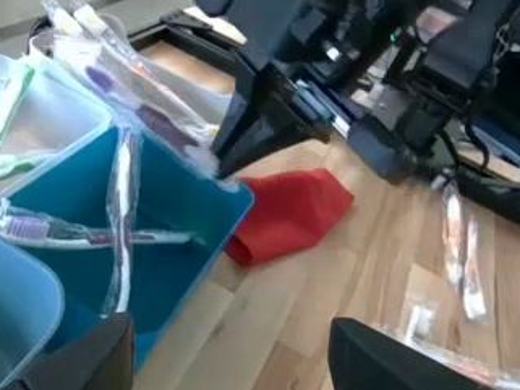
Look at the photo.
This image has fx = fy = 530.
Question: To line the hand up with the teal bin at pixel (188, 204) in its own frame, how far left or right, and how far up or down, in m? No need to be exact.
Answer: The sideways and vertical offset from the gripper's axis to the teal bin at pixel (188, 204) is 0.01 meters to the left and 0.05 meters down.

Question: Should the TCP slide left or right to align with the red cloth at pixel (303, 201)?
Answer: Right, I think.

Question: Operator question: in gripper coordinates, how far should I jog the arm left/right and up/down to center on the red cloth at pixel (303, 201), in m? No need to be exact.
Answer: Move 0.10 meters to the right and 0.06 meters down.

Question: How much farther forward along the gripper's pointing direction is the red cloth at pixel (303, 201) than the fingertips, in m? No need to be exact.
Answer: About 0.38 meters.

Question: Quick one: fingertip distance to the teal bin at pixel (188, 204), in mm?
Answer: I'd put it at 328 millimeters.

